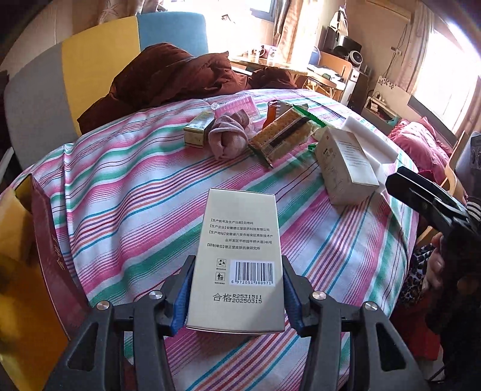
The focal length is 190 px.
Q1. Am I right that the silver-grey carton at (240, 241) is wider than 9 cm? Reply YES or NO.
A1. NO.

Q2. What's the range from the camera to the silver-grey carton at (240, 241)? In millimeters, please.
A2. Approximately 103 mm.

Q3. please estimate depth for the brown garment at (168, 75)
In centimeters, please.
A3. Approximately 28.4 cm.

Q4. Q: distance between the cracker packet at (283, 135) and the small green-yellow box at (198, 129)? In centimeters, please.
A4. Approximately 11.6 cm.

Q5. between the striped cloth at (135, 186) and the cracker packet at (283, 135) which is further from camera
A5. The cracker packet.

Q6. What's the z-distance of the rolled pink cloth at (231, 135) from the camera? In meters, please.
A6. Approximately 0.223 m.

